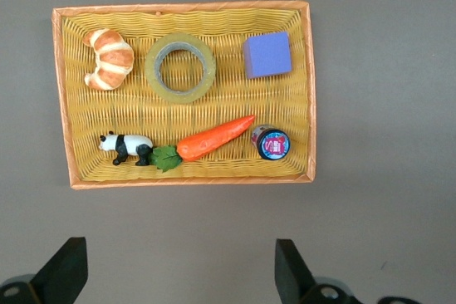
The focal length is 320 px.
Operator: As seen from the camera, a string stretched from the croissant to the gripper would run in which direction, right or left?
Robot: right
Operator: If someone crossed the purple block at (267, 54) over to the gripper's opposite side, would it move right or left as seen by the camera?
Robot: left
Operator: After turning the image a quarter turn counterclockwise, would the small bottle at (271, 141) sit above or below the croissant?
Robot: above
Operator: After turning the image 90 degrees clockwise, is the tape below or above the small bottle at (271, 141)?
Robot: above
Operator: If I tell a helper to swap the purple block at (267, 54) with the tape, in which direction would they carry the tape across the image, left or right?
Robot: right
